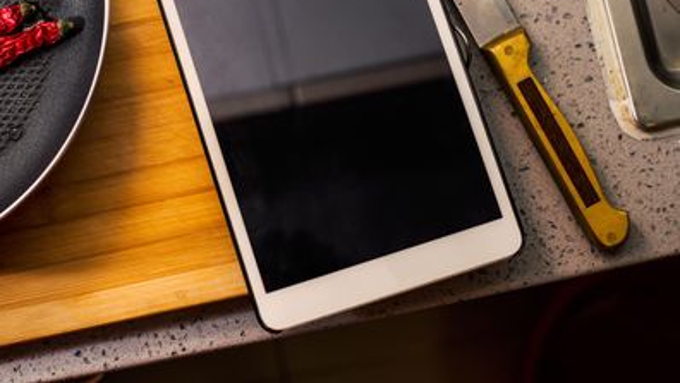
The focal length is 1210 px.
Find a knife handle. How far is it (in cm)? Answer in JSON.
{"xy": [555, 141], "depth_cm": 63.6}
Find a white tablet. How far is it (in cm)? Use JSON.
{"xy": [335, 107], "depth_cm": 61.4}
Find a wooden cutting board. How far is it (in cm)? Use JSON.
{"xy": [110, 170], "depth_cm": 63.0}
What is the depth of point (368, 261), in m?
0.604
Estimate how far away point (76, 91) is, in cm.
61.8
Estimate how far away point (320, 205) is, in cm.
60.7
